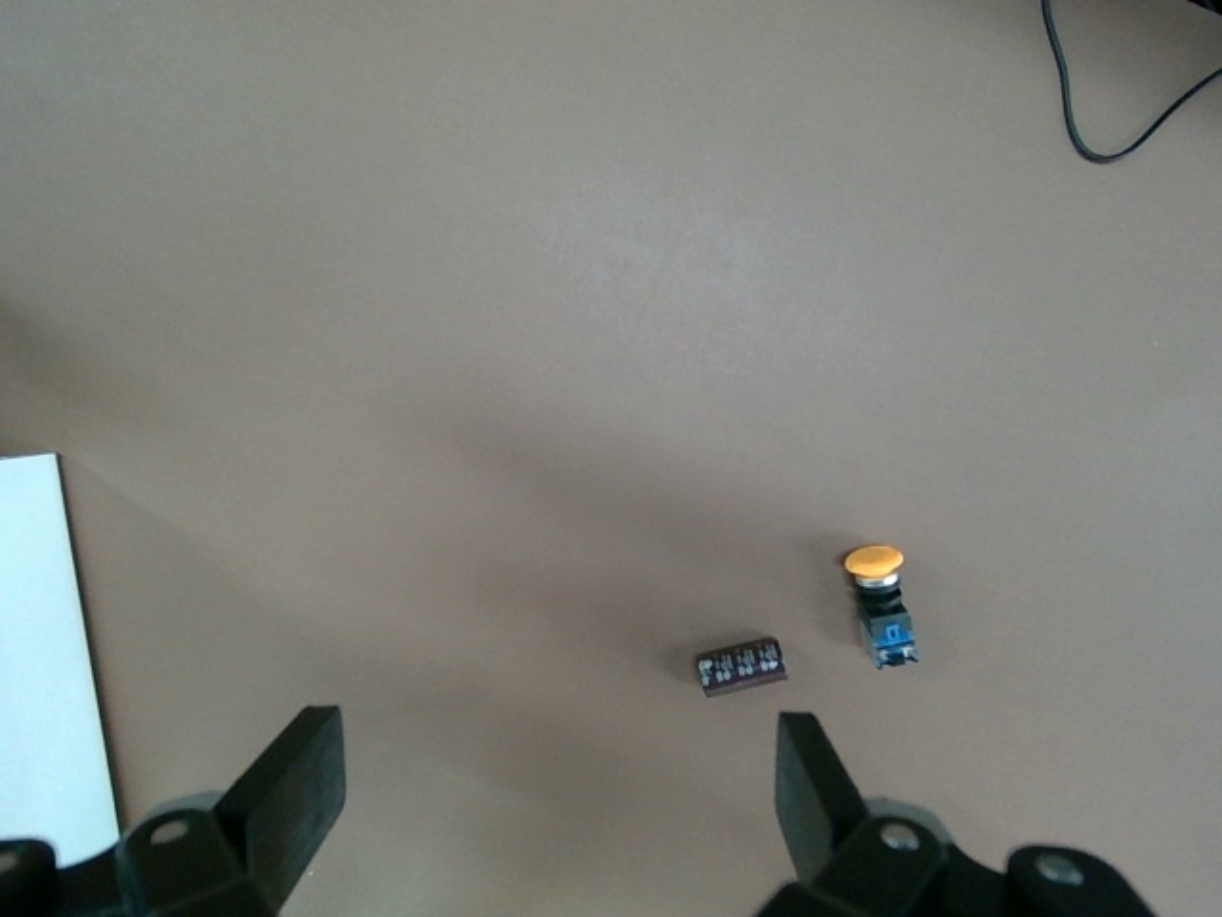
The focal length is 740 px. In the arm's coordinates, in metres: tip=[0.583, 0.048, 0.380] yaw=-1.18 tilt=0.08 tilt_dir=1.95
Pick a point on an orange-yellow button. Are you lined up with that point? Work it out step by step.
Orange-yellow button: pixel (871, 562)
Going straight down, the gripper lands at: (639, 482)
Offset right in the picture ≈ 0.161 m
Offset up in the picture ≈ -0.052 m
Picture right, in the arm's axes = (cos(yaw), sin(yaw)) = (cos(-1.18), sin(-1.18)) = (0.381, -0.925)
Picture up, in the arm's axes = (-sin(yaw), cos(yaw)) = (0.925, 0.381)
Move = offset right × picture right + offset up × picture up = 0.161 × (0.381, -0.925) + (-0.052) × (0.925, 0.381) = (0.013, -0.169) m
New position = tip + move = (0.583, 0.048) + (0.013, -0.169) = (0.596, -0.121) m
Distance to move = √(0.013² + (-0.169)²) = 0.169 m
Lined up (within 0.02 m)? 0.169 ≥ 0.02, so no
